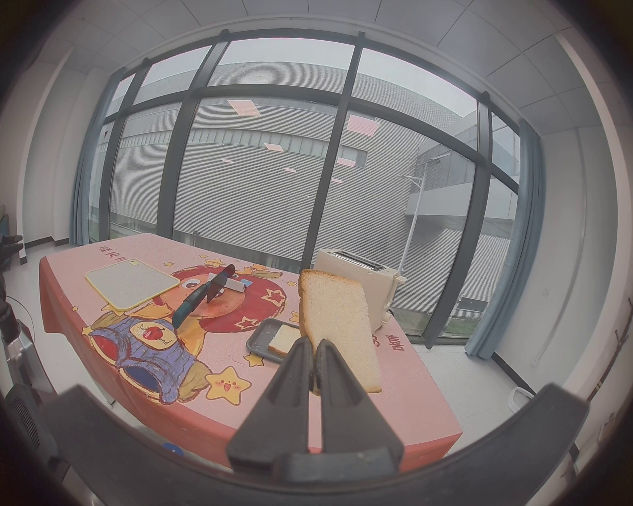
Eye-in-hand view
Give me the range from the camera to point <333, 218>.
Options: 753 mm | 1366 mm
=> 1366 mm
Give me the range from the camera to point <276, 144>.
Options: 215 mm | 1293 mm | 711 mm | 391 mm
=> 1293 mm
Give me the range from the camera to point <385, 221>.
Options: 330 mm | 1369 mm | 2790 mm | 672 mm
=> 1369 mm
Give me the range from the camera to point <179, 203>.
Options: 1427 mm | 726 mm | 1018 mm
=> 1427 mm
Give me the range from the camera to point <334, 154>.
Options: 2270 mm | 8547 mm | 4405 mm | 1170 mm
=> 1170 mm
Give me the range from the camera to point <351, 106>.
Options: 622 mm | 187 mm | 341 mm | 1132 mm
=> 1132 mm
